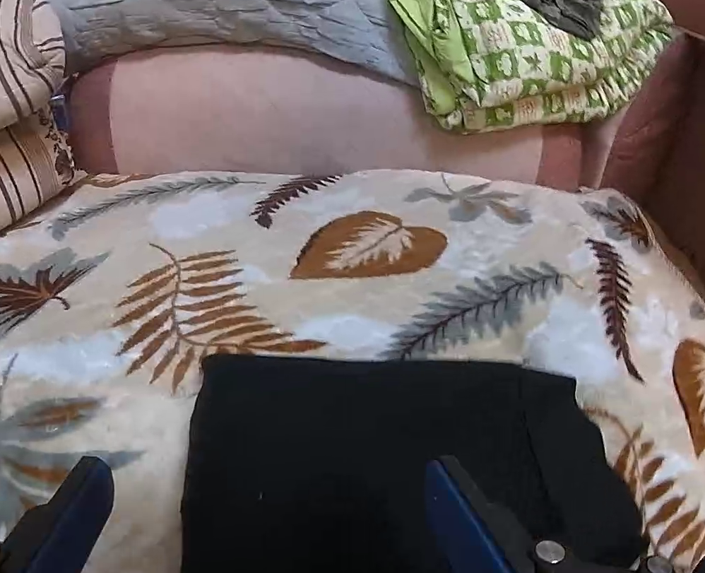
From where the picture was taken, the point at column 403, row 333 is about 13 in away.
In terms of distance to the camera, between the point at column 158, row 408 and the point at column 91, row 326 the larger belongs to the point at column 91, row 326.
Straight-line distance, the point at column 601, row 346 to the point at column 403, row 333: 7 in.
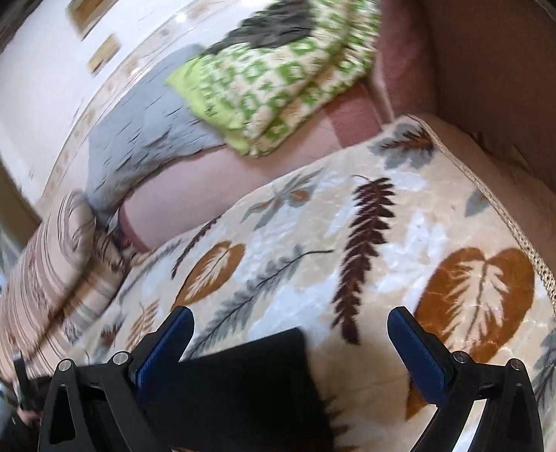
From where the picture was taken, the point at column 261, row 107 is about 14 in away.
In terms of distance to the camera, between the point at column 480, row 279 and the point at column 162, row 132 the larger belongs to the point at column 162, row 132.
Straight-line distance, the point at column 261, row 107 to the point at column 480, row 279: 15 in.
